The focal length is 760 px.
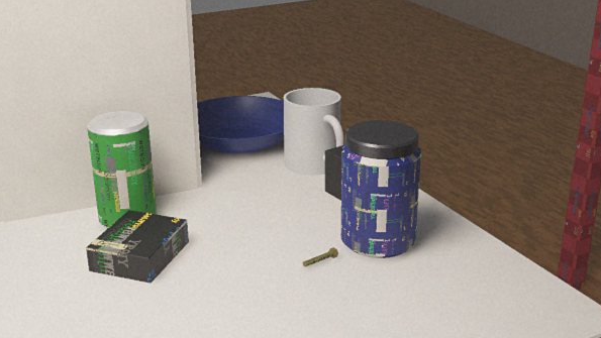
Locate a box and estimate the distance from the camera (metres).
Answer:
(137,246), 0.760 metres

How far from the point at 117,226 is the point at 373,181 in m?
0.27

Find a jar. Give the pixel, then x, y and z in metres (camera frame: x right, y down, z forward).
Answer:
(380,188), at (0.078, 0.019, 0.757)

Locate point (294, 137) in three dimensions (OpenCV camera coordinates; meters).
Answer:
(-0.008, -0.040, 0.971)

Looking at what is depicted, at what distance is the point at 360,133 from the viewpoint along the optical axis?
772 millimetres

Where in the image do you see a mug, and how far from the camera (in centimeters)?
(310,129), 95.8 centimeters

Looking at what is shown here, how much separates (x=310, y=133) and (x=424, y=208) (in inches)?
6.74

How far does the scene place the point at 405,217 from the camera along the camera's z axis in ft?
2.55

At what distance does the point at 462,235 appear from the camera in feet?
2.75

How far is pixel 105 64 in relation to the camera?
0.84m

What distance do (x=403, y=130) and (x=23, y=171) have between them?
1.398 feet

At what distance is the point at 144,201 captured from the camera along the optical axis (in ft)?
2.77

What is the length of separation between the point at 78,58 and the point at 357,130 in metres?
0.32

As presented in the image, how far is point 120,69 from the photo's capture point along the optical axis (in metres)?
0.85

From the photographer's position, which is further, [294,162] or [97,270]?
[294,162]

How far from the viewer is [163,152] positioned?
912 mm

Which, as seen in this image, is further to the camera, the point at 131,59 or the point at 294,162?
the point at 294,162

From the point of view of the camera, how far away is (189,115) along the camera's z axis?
90.6 centimetres

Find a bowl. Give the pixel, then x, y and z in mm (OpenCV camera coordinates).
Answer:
(240,123), at (-89, -68, 1134)

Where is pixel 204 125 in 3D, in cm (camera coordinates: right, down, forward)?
(-14.0, -6.3, 111.2)
